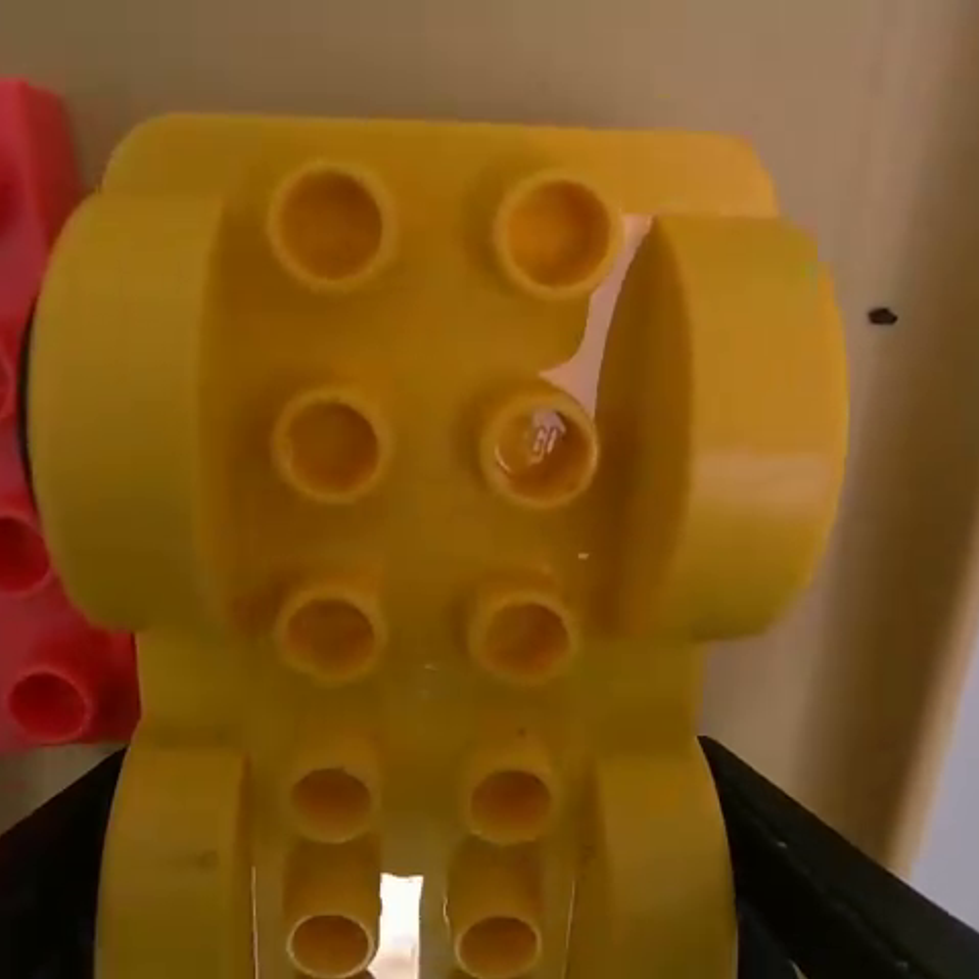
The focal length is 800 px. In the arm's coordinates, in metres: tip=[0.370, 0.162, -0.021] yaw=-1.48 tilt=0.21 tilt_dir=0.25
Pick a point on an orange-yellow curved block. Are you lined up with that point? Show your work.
Orange-yellow curved block: pixel (417, 563)
Going straight down, the gripper lands at: (414, 787)
Gap right in the image ≈ 0.001 m
Gap up in the image ≈ 0.036 m
Image right, in the arm's axes = (cos(yaw), sin(yaw)) = (cos(-1.48), sin(-1.48)) = (0.091, -0.996)
Image up, in the arm's axes = (-sin(yaw), cos(yaw)) = (0.996, 0.091)
Move = gap right · image right + gap up · image up = 0.001 · (0.091, -0.996) + 0.036 · (0.996, 0.091) = (0.036, 0.002) m
Goal = tip + move = (0.370, 0.162) + (0.036, 0.002) = (0.406, 0.164) m
Length of the move = √(0.036² + 0.002²) = 0.036 m
Lined up (within 0.02 m)? 0.036 ≥ 0.02, so no
